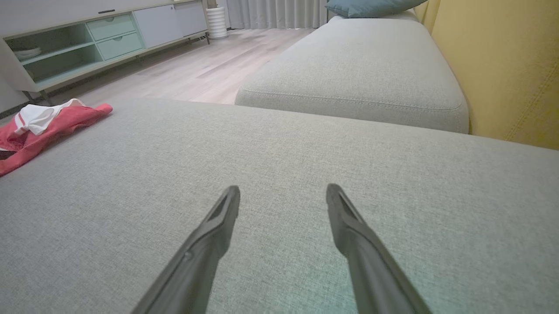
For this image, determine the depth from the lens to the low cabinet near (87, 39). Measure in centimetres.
165.5
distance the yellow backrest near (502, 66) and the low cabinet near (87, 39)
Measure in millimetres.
2515
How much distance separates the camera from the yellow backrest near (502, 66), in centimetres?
37.5
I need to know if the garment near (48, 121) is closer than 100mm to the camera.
no
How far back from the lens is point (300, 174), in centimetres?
22.2
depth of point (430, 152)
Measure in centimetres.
24.2
